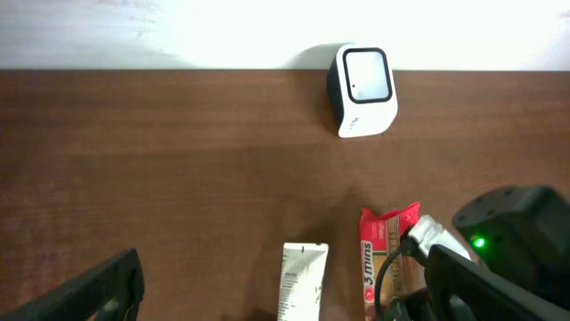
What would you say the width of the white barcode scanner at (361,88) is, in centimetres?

Measured across, the white barcode scanner at (361,88) comes to 10.3cm.

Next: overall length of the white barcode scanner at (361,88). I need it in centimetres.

A ruler laid along the white barcode scanner at (361,88) would read about 14.6cm.

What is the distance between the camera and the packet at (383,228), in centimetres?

The photo places the packet at (383,228) at a depth of 36.0cm.

